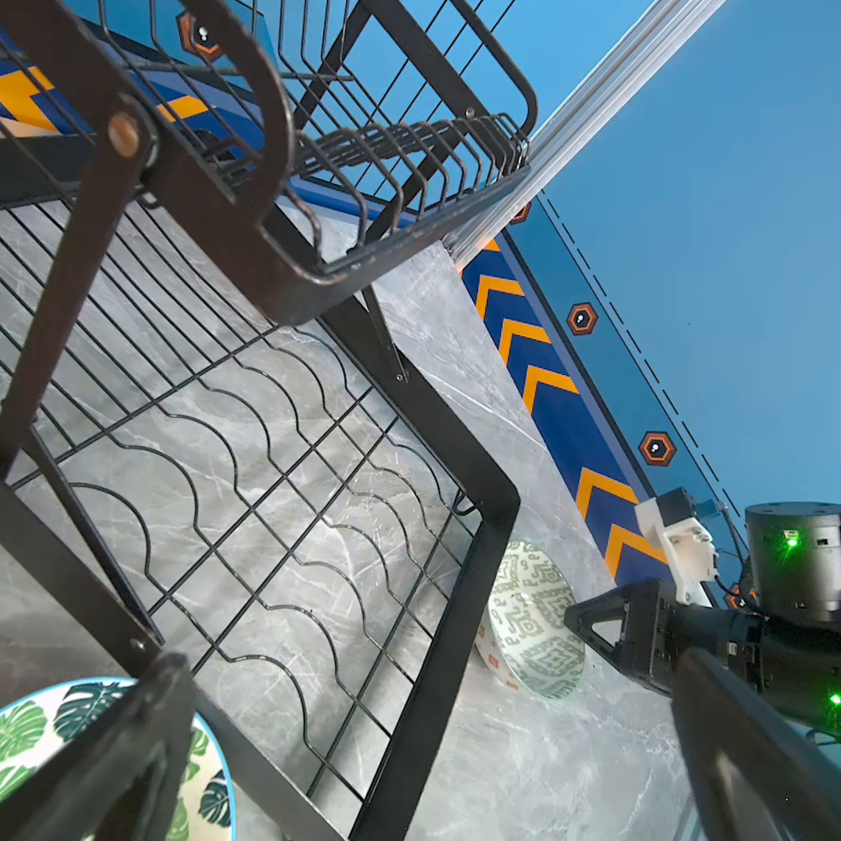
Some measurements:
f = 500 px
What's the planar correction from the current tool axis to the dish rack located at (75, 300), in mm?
Aligning the claw with the dish rack located at (75, 300) in the end effector's frame takes 107 mm to the left and 47 mm up.
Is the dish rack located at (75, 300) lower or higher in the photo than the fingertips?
The dish rack located at (75, 300) is higher in the photo.
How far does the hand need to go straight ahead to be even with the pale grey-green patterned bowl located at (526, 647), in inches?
Approx. 9.0 in.
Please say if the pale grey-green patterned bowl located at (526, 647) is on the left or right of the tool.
Right for the pale grey-green patterned bowl located at (526, 647).
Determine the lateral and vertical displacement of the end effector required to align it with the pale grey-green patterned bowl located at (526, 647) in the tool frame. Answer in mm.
To line the gripper up with the pale grey-green patterned bowl located at (526, 647) in its own frame, it should move 75 mm to the right and 285 mm down.
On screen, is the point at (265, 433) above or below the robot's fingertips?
In the shot, the point at (265, 433) is above the robot's fingertips.
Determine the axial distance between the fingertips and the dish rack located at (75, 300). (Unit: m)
Something like 0.080 m.
